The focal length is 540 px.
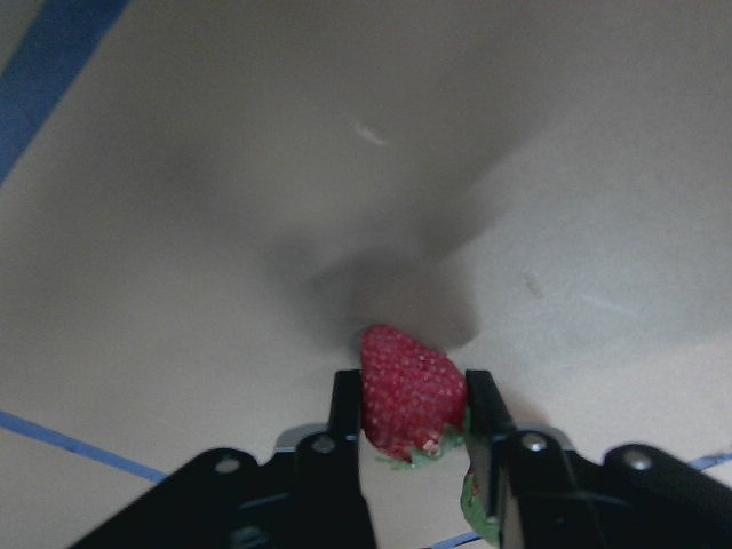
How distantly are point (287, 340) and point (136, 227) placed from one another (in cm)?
5.2

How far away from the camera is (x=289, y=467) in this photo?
10.5 cm

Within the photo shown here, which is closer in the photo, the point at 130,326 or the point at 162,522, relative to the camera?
the point at 162,522

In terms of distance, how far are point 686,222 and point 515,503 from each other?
3.13 inches

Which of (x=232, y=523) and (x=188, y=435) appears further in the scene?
(x=188, y=435)

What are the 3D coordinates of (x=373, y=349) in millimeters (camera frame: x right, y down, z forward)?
(0, 21, 146)

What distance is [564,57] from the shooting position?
0.323 feet

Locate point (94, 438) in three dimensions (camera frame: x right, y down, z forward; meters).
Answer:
(-0.103, 0.061, 0.196)

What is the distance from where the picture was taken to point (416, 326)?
15.0 cm

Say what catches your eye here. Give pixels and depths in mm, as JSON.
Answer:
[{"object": "small red green-capped strawberry", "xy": [411, 383], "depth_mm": 140}]

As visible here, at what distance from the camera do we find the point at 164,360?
163 mm

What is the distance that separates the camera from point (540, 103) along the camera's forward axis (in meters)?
0.104

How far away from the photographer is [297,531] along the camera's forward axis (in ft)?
0.260

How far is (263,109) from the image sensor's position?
0.347 feet

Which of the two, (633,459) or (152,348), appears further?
(152,348)

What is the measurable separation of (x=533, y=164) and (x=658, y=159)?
0.026 meters

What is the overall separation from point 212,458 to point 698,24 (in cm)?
12.1

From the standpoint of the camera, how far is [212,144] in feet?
0.365
